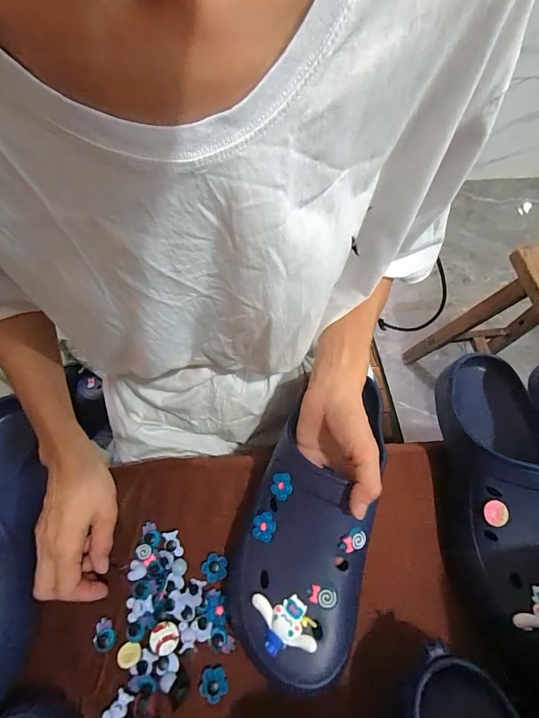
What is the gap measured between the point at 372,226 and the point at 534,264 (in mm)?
637

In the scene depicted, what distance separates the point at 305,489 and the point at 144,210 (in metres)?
0.26

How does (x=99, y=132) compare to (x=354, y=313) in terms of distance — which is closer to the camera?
(x=99, y=132)

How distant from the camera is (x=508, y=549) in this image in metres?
0.34

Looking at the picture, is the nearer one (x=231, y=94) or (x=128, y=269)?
(x=231, y=94)

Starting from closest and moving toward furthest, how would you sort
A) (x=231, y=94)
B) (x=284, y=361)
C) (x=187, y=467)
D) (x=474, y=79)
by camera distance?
(x=231, y=94)
(x=474, y=79)
(x=284, y=361)
(x=187, y=467)

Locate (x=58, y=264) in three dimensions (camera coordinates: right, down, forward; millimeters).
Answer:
(-142, -64, 251)

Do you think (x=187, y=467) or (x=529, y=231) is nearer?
(x=187, y=467)

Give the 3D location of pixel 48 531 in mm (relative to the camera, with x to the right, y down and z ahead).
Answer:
(-195, 152, 329)

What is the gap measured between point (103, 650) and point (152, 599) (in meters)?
0.06

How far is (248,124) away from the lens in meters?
0.18

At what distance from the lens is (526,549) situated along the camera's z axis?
1.116 feet

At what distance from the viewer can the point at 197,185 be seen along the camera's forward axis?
7.55 inches

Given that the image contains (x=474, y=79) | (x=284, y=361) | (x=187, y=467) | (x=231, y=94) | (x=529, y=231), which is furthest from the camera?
(x=529, y=231)

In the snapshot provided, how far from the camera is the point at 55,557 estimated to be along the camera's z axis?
32.2 cm

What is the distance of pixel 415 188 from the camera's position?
10.59 inches

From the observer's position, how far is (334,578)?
314 millimetres

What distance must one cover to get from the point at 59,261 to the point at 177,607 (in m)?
0.32

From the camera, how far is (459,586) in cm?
36.6

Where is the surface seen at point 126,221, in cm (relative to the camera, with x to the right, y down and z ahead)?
(-8.0, -7.7, 20.9)

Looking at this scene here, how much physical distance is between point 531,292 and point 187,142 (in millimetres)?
808

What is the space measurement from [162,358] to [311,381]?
14.1 cm

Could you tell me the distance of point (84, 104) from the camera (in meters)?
0.16
